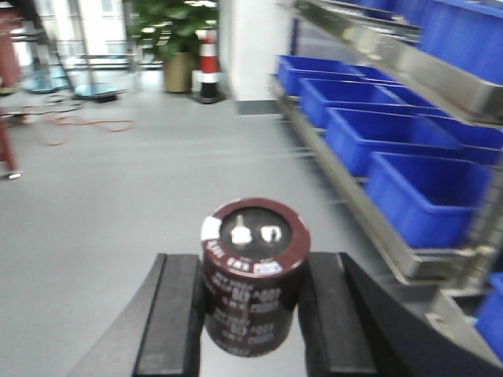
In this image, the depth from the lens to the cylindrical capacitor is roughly 4.3 inches.
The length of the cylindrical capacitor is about 2.3 inches.
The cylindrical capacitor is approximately 1.2 inches in width.
